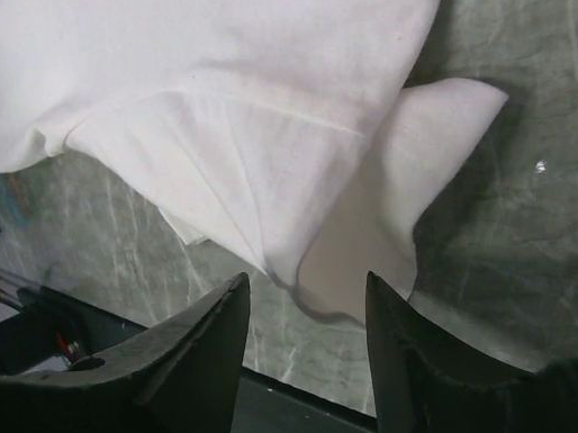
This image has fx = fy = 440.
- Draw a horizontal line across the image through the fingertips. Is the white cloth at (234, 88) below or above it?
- above
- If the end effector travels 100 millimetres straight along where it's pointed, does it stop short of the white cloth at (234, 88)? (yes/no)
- no
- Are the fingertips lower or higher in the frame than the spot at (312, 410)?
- higher
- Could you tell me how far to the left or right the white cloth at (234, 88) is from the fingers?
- left by 26 millimetres
